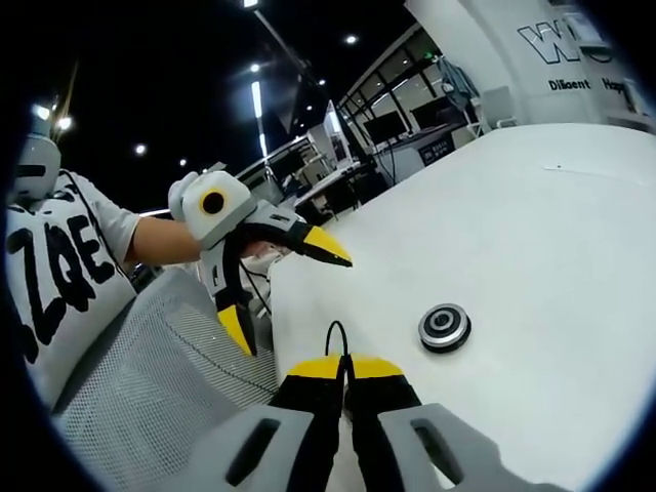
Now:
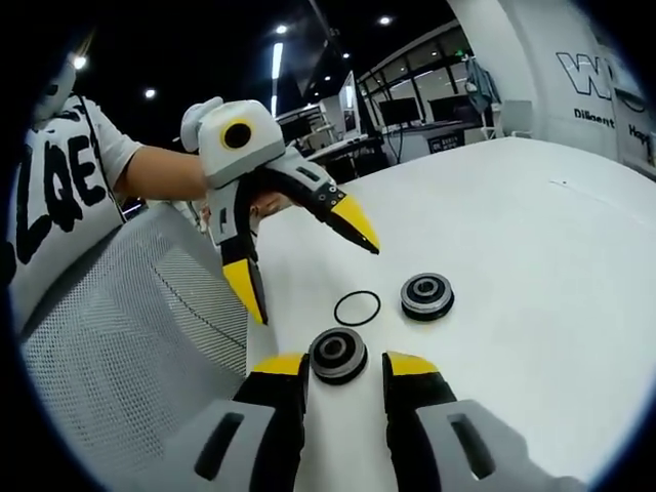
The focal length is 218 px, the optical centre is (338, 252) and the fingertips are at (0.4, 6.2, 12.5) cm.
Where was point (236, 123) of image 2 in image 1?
[210, 193]
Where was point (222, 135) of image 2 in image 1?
[201, 205]
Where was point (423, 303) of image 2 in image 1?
[442, 337]
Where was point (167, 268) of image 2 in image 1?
[189, 330]
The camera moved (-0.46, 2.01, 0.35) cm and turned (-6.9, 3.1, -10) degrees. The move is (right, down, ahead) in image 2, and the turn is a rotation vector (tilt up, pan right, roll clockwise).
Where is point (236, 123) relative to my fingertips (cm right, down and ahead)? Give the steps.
Match in image 1: (210, 193)
Lens distortion: too large to triangulate
Depth ≈ 13.2 cm
Right of the camera ≈ -7.9 cm
Down from the camera ≈ -9.9 cm
From the fingertips = (right, down, depth) - fingertips = (-7.9, -9.9, 13.2) - (0.4, 6.2, 12.5) = (-8.3, -16.1, 0.7) cm
Is that point where the fingertips would close? no
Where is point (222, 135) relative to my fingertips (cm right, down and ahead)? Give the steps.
Match in image 1: (201, 205)
Lens distortion: too large to triangulate
Depth ≈ 13.2 cm
Right of the camera ≈ -8.9 cm
Down from the camera ≈ -8.9 cm
From the fingertips = (right, down, depth) - fingertips = (-8.9, -8.9, 13.2) - (0.4, 6.2, 12.5) = (-9.3, -15.1, 0.7) cm
Is that point where the fingertips would close? no
